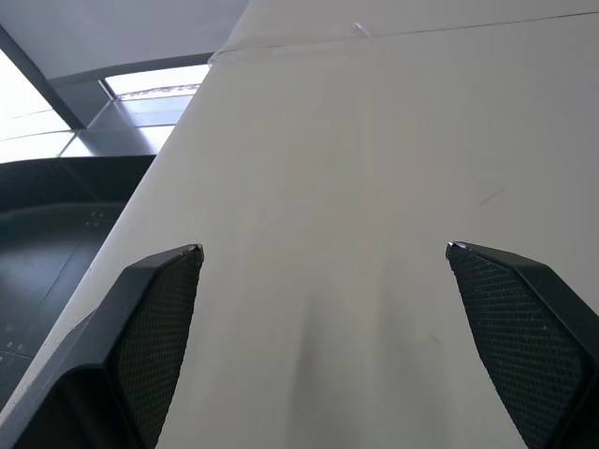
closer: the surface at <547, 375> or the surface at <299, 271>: The surface at <547, 375>.
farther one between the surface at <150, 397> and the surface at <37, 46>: The surface at <37, 46>.
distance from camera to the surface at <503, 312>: 8 cm.
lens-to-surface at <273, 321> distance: 15 cm.
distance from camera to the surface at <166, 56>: 89 cm.
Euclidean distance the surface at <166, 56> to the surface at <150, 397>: 98 cm.
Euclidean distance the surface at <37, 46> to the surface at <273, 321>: 124 cm.
